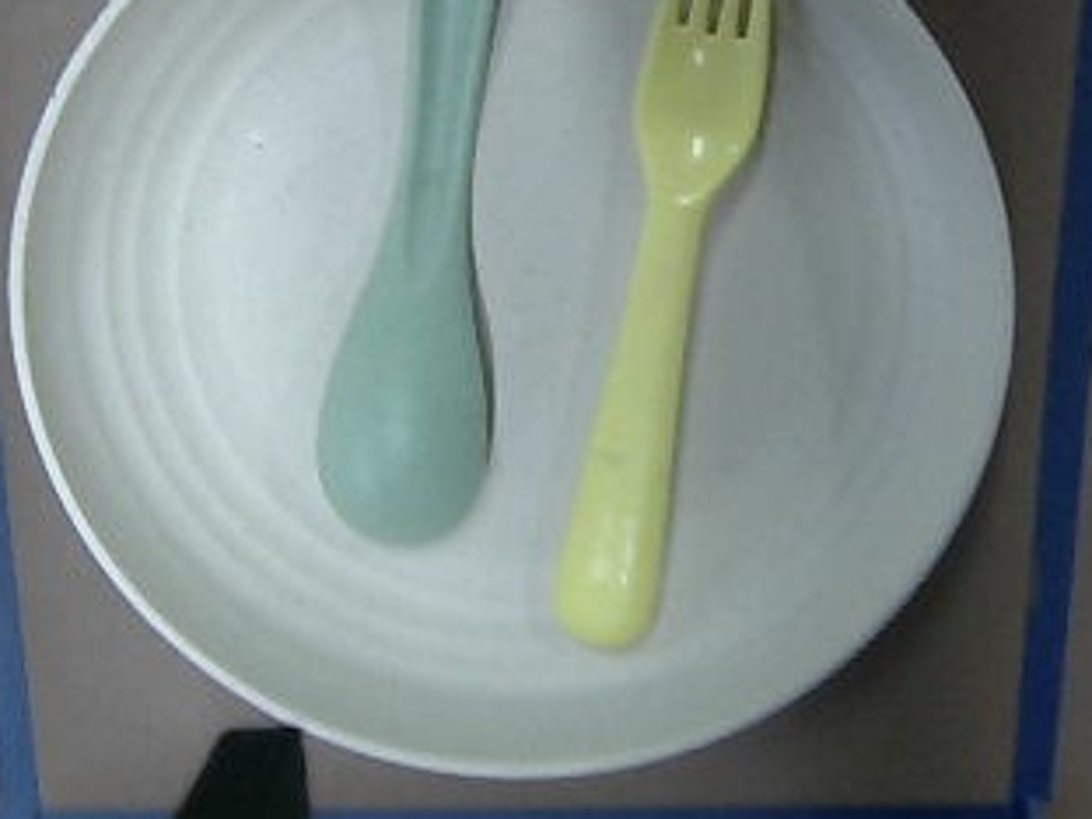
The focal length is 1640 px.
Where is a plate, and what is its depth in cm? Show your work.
Position in the image: (211, 162)
Opposite edges: (12, 297), (1013, 297)
Span in pixels = 1013 − 12 = 1001 px
True span ≈ 20.7 cm
Distance = focal length × true span / span in pixels = 1640 × 20.7 / 1001 = 33.9 cm
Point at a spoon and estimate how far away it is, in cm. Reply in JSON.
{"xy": [404, 425], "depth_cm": 36.1}
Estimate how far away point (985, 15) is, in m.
0.343
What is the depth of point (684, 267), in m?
0.343
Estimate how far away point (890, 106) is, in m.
0.348
